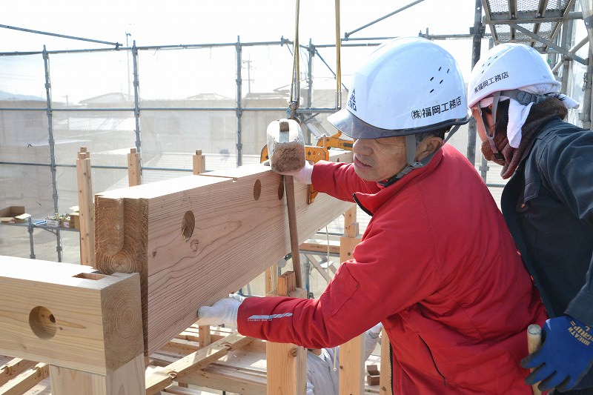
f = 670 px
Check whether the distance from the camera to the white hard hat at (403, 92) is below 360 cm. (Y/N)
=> Y.
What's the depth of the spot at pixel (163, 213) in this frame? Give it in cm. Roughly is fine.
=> 129 cm.
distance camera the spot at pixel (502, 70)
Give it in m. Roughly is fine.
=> 1.97 m.
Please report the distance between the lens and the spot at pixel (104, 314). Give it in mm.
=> 1167 mm.
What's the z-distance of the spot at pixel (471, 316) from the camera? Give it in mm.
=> 1555 mm.
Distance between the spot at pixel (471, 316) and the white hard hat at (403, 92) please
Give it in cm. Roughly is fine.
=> 54 cm.
